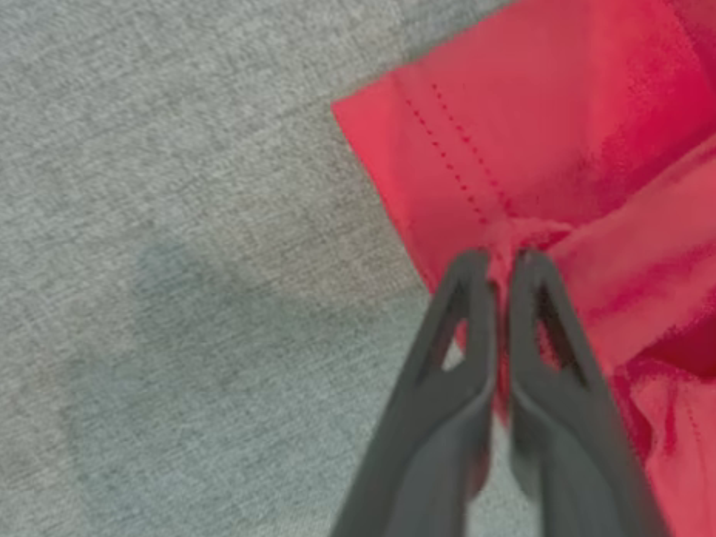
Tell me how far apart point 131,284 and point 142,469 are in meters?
0.04

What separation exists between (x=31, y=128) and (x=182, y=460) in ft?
0.25

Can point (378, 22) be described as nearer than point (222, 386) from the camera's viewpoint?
Yes

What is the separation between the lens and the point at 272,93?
153mm

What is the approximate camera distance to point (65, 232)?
0.16m

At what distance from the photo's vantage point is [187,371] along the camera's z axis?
17.1 cm

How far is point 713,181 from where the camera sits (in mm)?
138

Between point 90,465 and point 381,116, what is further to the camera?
point 90,465

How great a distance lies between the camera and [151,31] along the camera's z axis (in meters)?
0.15

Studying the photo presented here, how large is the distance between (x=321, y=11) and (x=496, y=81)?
3.7 centimetres

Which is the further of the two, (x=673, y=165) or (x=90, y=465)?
(x=90, y=465)

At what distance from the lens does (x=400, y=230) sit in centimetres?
15.6

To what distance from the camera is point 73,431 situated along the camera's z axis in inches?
6.92

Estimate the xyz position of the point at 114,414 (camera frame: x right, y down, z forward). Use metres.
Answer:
(-0.052, 0.031, 0.175)

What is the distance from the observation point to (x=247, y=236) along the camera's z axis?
0.530ft

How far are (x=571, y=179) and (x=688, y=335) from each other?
0.04m

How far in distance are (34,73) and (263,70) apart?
4.3 cm

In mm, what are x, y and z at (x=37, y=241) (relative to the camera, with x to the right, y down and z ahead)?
(-64, -6, 163)

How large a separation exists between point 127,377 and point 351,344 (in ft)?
0.16

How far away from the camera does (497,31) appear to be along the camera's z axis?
0.14 m

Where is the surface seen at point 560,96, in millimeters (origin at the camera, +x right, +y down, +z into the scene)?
(41, -35, 147)
